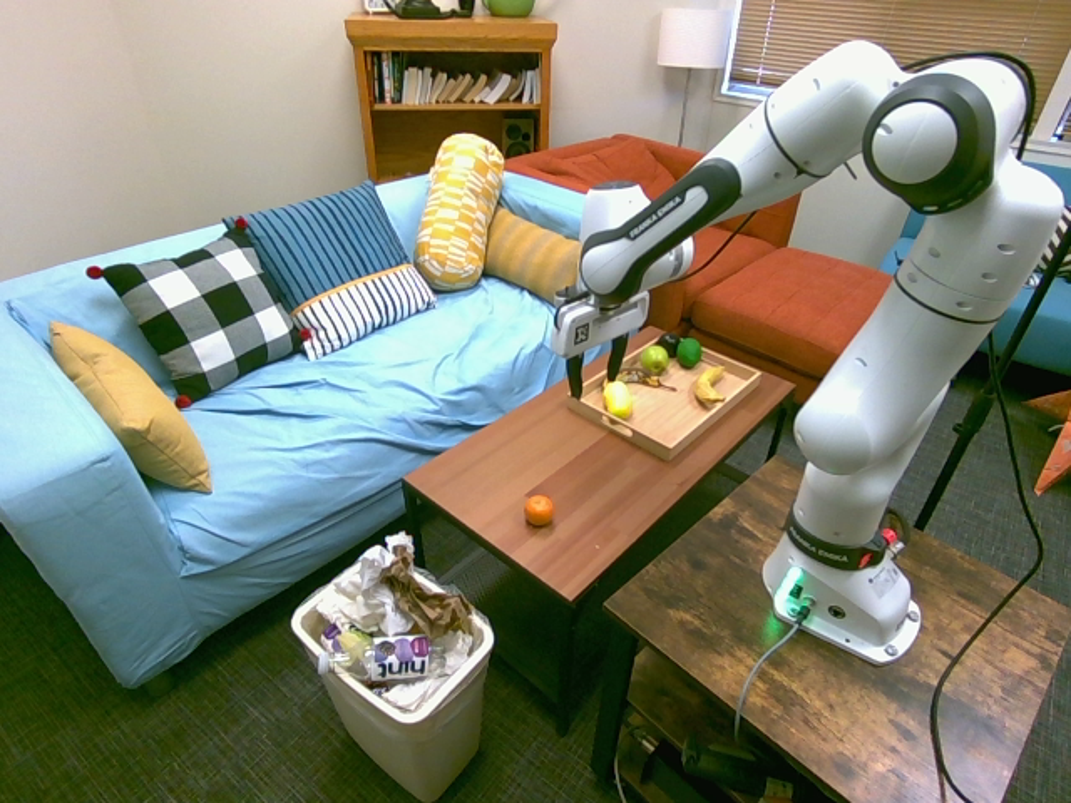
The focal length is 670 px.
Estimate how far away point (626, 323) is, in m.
1.115
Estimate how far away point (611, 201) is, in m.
0.950
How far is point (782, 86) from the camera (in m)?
0.718
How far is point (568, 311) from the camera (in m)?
1.019
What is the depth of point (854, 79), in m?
0.660
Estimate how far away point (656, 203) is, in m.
0.810
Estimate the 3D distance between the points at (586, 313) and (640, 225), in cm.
22.4
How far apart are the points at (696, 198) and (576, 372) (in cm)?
39.0
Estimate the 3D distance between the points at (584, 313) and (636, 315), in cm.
13.5
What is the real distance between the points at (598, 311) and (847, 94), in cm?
46.9
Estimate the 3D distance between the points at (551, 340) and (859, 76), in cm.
53.8
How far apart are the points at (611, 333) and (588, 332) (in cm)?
6.1
